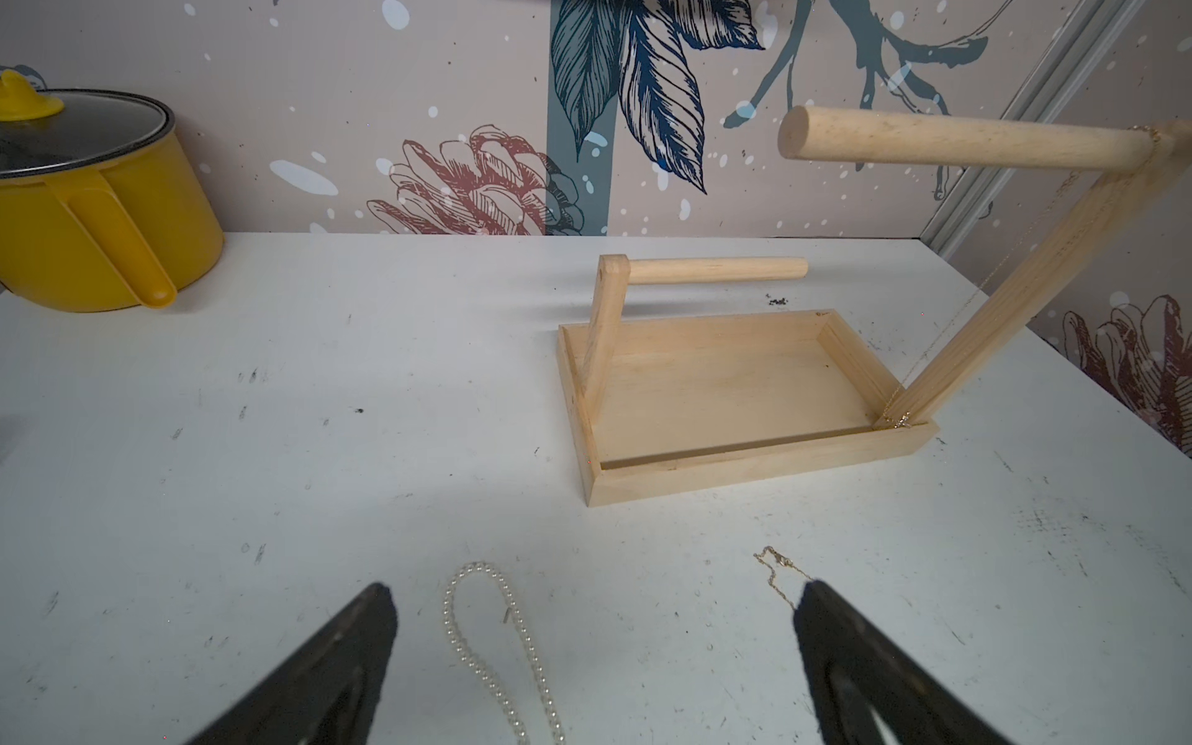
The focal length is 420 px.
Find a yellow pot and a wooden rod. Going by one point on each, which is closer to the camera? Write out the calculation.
Yellow pot: at (109, 228), depth ≈ 31.0 cm
Wooden rod: at (850, 135), depth ≈ 16.2 cm
Depths: 16.2 < 31.0
Closer: wooden rod
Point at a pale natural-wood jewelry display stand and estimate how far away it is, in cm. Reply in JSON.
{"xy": [705, 401], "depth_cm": 38.8}
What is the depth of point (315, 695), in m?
0.069
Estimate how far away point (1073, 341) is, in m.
0.552
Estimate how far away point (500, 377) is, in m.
0.381
